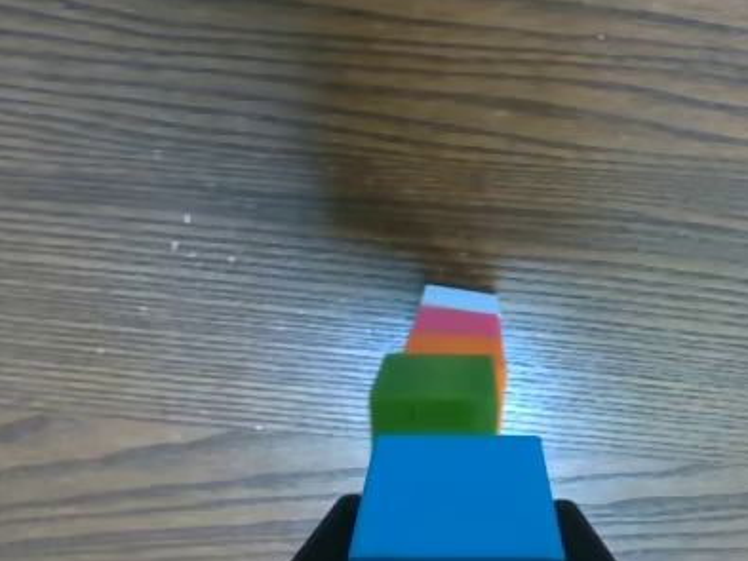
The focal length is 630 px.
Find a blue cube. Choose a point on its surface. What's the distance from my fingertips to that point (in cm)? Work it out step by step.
Where the fingertips would meet: at (454, 534), depth: about 9.9 cm
Blue cube: at (457, 552), depth: about 7.5 cm
Ahead = object depth - fingertip depth = 7.5 - 9.9 = -2.4 cm
Right of the fingertips: about 0.0 cm
Down from the fingertips: about -0.5 cm
Distance = sqrt(ahead^2 + right^2 + down^2) = sqrt((-2.4)^2 + 0.0^2 + (-0.5)^2) = 2.5 cm
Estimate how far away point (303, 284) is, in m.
0.222
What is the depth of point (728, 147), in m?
0.206
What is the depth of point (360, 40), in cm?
20.2
